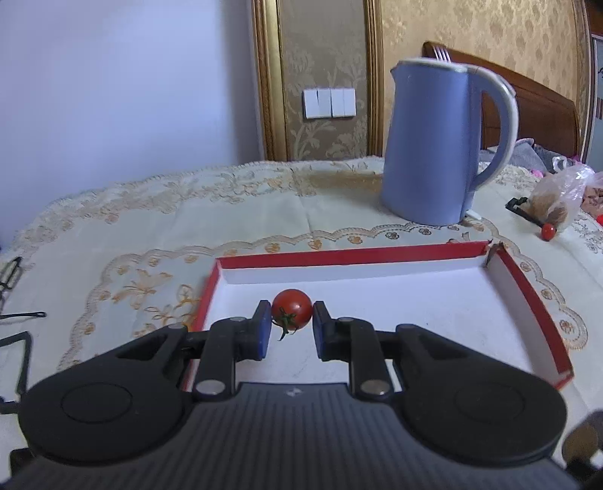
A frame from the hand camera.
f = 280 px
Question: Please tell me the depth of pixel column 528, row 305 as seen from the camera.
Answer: approximately 0.201 meters

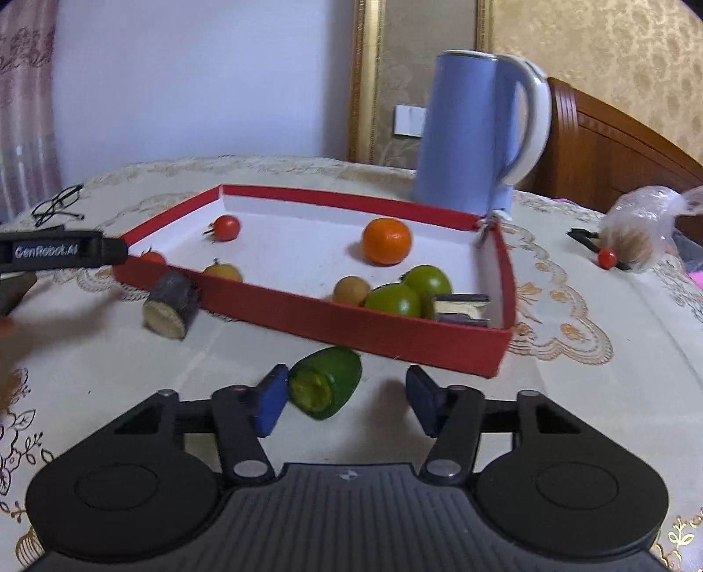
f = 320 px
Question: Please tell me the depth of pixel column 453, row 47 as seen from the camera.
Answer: approximately 0.711 meters

